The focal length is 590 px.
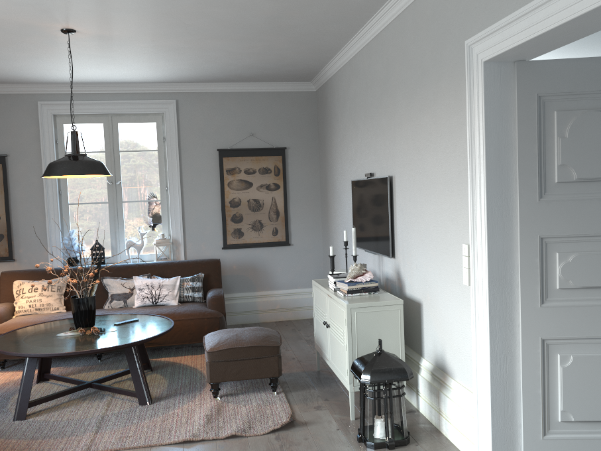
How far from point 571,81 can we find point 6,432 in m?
3.92

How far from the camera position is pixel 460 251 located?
10.6ft

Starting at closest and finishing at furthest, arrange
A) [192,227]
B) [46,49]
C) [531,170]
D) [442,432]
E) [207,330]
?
[531,170] < [442,432] < [46,49] < [207,330] < [192,227]

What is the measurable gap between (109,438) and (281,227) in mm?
3552

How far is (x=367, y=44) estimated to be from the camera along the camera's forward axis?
476 centimetres

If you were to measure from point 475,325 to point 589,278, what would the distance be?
597 millimetres

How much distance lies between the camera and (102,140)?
651 centimetres

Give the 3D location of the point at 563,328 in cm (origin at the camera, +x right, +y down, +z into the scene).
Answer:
(131, 51, 290)

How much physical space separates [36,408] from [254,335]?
163 centimetres

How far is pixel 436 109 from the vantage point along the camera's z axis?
11.4 feet

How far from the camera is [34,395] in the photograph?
177 inches

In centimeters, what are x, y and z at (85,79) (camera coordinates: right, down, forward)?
(-222, -151, 612)

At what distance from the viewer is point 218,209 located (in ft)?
22.0

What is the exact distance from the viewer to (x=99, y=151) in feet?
21.4

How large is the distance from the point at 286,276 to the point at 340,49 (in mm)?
2753

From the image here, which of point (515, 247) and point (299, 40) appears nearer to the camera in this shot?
point (515, 247)

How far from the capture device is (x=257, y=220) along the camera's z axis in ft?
22.2

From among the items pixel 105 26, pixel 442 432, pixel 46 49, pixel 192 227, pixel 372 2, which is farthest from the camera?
pixel 192 227

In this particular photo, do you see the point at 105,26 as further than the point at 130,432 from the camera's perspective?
Yes

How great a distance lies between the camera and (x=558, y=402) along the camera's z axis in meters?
2.93

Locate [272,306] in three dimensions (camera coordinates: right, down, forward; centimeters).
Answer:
(-33, 94, 682)

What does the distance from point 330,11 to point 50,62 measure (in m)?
2.74

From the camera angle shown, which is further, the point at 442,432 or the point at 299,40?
the point at 299,40
